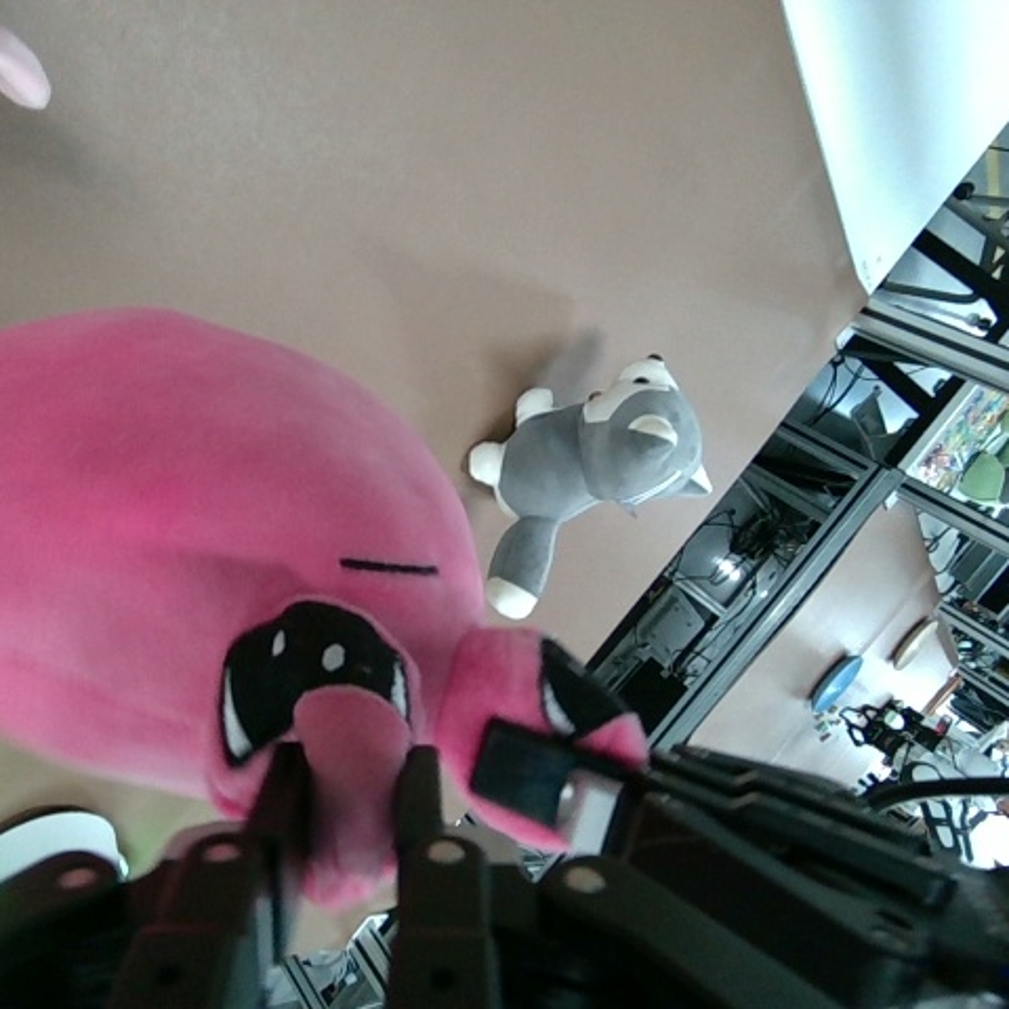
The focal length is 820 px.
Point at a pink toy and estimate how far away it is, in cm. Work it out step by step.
Pixel: (150, 541)
Edge pixels: (150, 783), (358, 384)
Span in pixels = √((358 - 150)² + (783 - 384)²) = 450 px
Real span ≈ 12.4 cm
Depth = focal length × real span / span in pixels = 820 × 12.4 / 450 = 22.6 cm
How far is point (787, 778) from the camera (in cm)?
24.8
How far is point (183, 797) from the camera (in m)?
0.777
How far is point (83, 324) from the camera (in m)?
0.237
